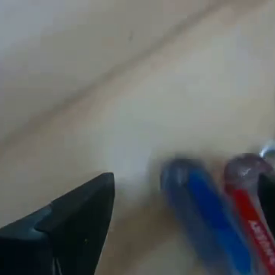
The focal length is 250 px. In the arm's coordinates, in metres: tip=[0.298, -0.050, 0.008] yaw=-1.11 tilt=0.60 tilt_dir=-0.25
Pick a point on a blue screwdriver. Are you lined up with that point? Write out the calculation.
Blue screwdriver: pixel (202, 216)
Going straight down, the gripper lands at: (182, 182)
Gap right in the picture ≈ 0.008 m
Gap up in the picture ≈ -0.015 m
Picture right, in the arm's axes = (cos(yaw), sin(yaw)) = (cos(-1.11), sin(-1.11)) = (0.445, -0.896)
Picture up, in the arm's axes = (-sin(yaw), cos(yaw)) = (0.896, 0.445)
Move = gap right × picture right + gap up × picture up = 0.008 × (0.445, -0.896) + (-0.015) × (0.896, 0.445) = (-0.010, -0.014) m
Target = tip + move = (0.298, -0.050) + (-0.010, -0.014) = (0.288, -0.064) m
Distance to move = √((-0.010)² + (-0.014)²) = 0.017 m
Lined up (within 0.02 m)? 0.017 < 0.02, so yes
